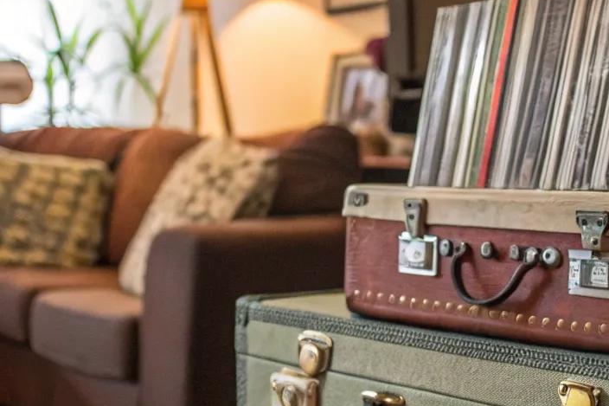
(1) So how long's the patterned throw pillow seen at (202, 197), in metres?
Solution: about 0.415 m
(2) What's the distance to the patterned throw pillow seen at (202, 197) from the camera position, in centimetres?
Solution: about 365.0 cm
